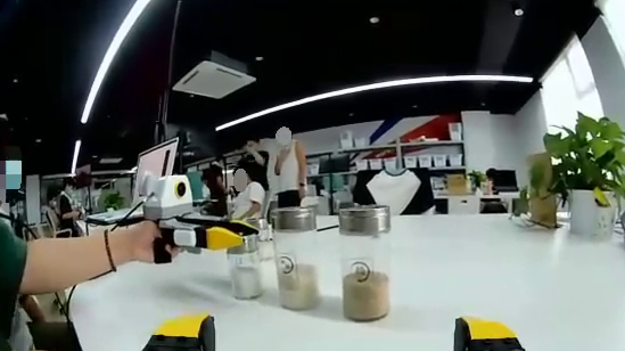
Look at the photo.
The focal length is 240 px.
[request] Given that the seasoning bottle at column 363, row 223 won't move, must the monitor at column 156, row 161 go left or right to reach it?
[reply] right
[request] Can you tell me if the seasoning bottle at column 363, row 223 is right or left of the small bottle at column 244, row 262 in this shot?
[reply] right
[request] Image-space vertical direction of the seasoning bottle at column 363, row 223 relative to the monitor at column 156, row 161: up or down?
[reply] down
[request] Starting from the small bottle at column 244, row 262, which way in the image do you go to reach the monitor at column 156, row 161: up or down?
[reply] up
